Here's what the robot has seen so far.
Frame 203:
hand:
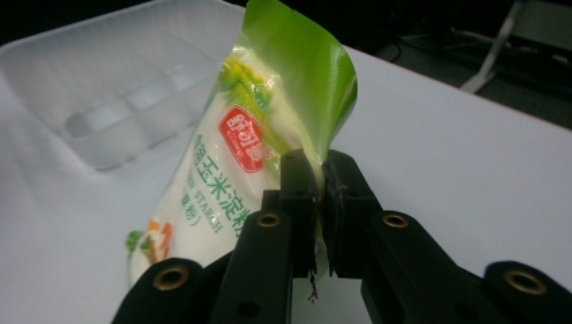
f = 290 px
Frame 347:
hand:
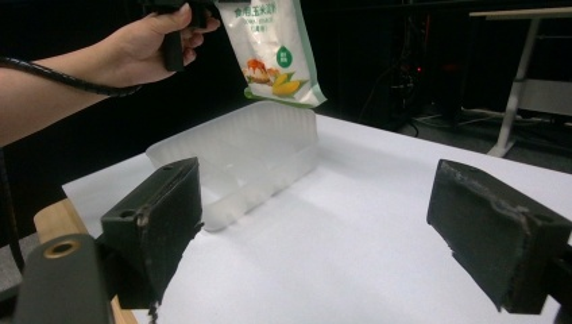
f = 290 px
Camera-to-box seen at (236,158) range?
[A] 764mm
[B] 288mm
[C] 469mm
[C]
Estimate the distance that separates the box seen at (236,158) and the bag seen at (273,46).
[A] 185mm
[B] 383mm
[A]
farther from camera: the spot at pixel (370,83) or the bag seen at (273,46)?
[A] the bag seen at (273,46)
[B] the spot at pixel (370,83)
[B]
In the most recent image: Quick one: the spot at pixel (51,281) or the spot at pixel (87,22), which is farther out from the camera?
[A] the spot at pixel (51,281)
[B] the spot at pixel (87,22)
[B]
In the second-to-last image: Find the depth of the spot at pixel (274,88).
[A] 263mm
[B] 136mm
[B]
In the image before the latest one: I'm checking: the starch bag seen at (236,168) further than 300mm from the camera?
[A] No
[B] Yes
[A]
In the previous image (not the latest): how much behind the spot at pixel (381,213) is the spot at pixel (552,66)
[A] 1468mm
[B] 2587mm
[A]
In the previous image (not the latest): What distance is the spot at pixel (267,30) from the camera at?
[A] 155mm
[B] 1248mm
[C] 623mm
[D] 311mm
[A]
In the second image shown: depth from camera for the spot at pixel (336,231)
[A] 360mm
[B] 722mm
[A]
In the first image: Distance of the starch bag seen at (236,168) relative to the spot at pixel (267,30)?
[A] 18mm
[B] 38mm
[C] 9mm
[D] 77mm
[D]
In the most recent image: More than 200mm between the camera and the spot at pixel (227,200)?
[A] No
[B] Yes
[B]
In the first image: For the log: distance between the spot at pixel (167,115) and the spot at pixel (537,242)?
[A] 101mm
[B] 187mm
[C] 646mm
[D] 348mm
[D]
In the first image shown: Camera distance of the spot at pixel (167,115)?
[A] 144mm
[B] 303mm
[B]
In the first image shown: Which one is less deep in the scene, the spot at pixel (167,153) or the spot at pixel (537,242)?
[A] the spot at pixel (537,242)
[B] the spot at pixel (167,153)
[A]
